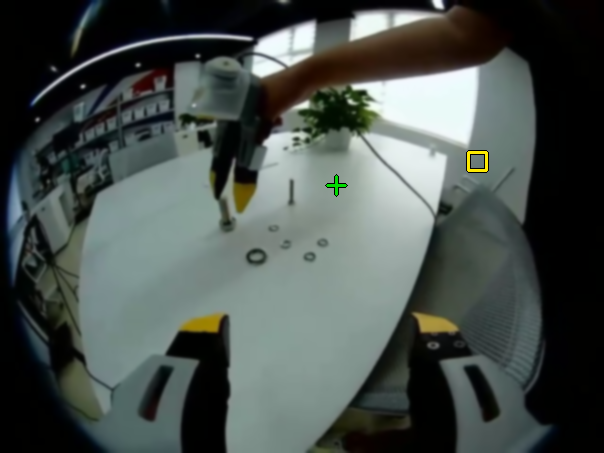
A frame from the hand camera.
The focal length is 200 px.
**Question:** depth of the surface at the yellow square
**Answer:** 156.9 cm

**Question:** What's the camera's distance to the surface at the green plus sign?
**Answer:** 56.5 cm

